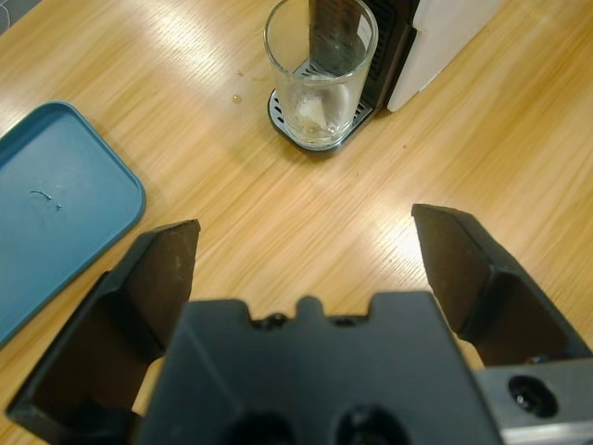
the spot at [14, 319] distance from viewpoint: 9.8 inches
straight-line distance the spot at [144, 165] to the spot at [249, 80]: 5.5 inches
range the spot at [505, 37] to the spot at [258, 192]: 12.8 inches
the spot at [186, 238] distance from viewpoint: 4.4 inches
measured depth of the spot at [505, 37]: 11.7 inches
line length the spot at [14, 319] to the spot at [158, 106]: 9.8 inches
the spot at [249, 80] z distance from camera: 11.5 inches
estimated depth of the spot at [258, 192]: 10.6 inches
